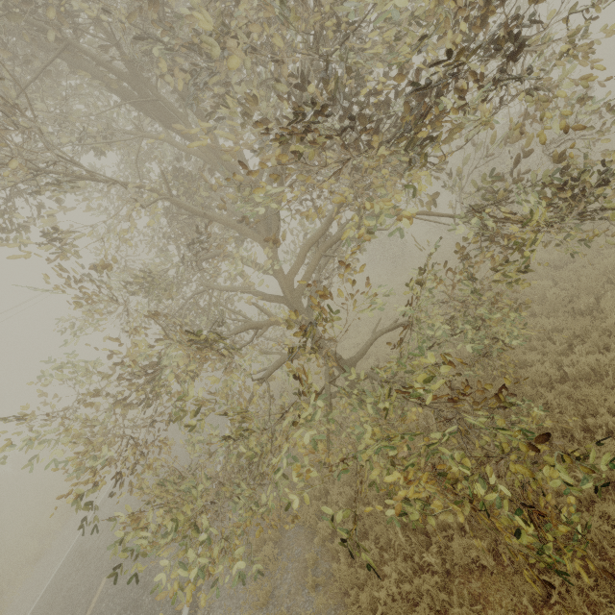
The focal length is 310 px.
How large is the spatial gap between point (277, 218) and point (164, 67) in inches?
110

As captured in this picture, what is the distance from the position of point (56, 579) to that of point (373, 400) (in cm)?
1446

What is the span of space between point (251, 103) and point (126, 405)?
5.51 meters

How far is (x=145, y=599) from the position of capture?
8039 millimetres

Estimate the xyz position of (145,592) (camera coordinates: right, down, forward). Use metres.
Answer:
(-4.33, 7.62, 8.23)

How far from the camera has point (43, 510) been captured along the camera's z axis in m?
17.6

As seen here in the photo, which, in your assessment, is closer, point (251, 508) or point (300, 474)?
point (300, 474)

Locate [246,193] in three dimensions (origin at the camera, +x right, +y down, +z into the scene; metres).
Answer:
(-1.01, -1.88, 5.07)

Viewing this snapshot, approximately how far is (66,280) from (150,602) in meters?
8.86

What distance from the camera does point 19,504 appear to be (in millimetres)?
19891

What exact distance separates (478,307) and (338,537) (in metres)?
5.92

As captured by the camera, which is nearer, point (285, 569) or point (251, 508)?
point (251, 508)

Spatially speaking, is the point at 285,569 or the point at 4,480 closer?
the point at 285,569

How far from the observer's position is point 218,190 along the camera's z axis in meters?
7.76

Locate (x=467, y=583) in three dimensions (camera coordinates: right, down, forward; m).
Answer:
(2.71, 4.69, 5.21)

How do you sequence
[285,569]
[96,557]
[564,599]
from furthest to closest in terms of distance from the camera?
1. [96,557]
2. [285,569]
3. [564,599]

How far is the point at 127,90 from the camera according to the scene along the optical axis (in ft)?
18.4

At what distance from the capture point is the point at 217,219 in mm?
6285

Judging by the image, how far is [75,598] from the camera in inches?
373

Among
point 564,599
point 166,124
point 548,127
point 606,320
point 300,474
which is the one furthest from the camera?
point 606,320

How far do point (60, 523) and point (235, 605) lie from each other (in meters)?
13.0
